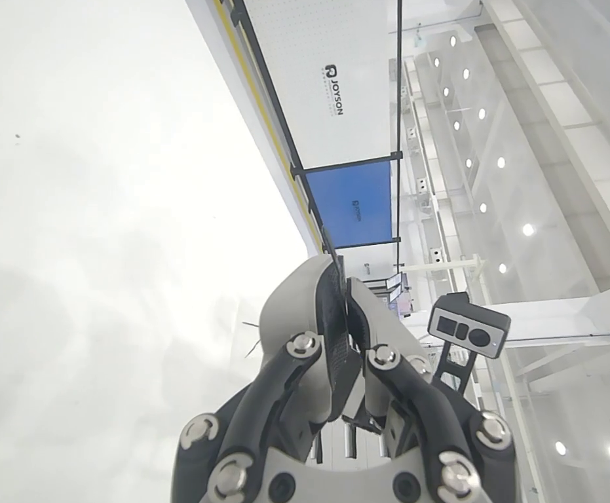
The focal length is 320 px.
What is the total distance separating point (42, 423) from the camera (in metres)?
0.178

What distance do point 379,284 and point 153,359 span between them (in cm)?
398.8

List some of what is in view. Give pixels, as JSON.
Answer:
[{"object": "zip tie", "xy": [335, 252]}]

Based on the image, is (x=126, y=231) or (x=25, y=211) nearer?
(x=25, y=211)

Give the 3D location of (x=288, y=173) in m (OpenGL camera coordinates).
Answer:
(-0.136, 0.736, -2.931)

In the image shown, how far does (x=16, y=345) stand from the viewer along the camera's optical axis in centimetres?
17.7

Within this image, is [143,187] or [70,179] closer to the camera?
[70,179]

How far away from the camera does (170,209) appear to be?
1.045 ft

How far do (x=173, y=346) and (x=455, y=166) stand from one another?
6124mm

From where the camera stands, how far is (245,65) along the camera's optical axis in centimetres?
228.0

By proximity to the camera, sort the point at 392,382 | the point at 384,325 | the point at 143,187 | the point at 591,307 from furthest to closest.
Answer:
the point at 591,307
the point at 143,187
the point at 384,325
the point at 392,382

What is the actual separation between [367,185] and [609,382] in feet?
11.460

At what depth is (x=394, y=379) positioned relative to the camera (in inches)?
2.98

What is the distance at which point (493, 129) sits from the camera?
176.34 inches

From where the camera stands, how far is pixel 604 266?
120.00 inches

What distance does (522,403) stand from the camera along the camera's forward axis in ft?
12.603

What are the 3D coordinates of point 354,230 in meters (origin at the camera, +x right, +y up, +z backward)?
(0.618, 0.248, -3.523)

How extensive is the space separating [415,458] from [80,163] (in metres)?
0.273
